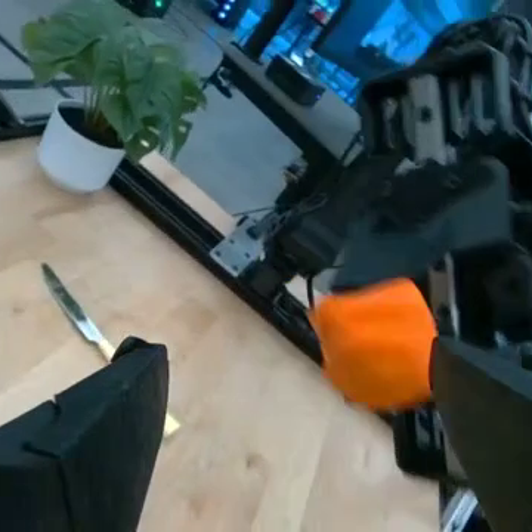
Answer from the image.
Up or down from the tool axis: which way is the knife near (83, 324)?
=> Down
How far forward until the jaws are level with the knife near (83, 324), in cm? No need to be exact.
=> 32 centimetres
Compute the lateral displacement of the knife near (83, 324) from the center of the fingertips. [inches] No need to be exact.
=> Left: 7 inches
